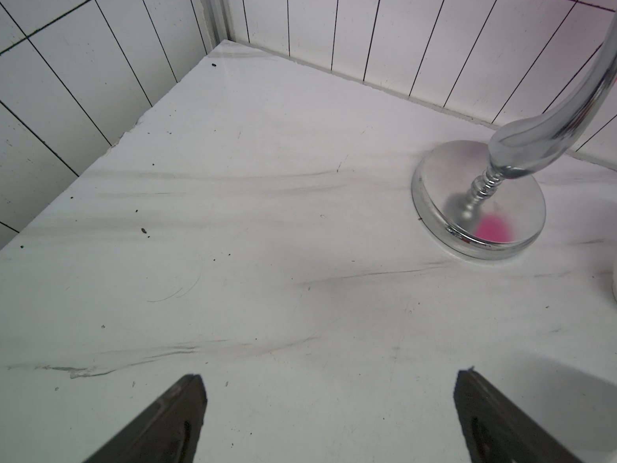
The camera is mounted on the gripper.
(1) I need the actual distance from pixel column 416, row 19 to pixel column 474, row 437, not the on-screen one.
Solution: Approx. 41.9 cm
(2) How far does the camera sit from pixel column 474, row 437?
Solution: Approx. 7.7 cm
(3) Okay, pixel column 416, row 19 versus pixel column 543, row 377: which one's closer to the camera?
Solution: Pixel column 543, row 377
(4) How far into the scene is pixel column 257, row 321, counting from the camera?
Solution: Approx. 23.7 cm
